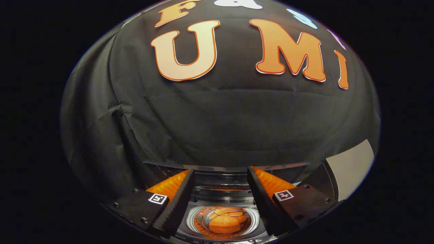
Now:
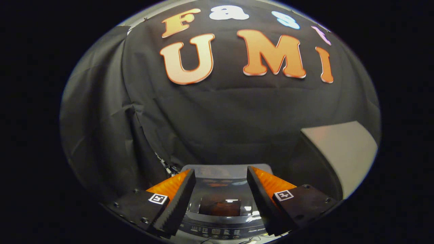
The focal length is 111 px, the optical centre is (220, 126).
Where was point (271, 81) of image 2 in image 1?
[288, 82]
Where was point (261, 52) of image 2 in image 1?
[280, 47]
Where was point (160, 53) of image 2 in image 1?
[151, 44]
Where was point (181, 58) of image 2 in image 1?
[176, 49]
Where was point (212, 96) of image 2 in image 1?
[213, 96]
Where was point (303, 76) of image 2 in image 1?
[323, 79]
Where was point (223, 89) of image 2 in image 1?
[228, 89]
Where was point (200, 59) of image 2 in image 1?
[200, 50]
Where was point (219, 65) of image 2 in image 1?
[224, 59]
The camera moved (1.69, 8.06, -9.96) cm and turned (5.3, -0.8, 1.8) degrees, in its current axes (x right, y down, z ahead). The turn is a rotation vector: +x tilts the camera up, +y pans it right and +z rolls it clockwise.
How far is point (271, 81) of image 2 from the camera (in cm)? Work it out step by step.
Match in image 1: (288, 82)
Lens distortion: too large to triangulate
Depth ≈ 45.6 cm
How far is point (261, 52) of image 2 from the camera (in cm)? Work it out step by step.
Match in image 1: (280, 47)
Lens distortion: too large to triangulate
Depth ≈ 38.2 cm
